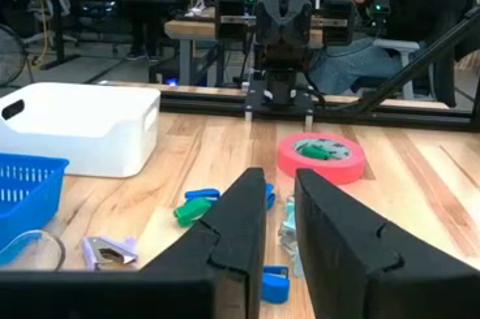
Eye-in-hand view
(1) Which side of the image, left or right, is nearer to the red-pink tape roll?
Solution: right
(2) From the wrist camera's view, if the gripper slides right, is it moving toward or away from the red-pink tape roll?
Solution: toward
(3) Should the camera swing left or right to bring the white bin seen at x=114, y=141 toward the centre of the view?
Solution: left
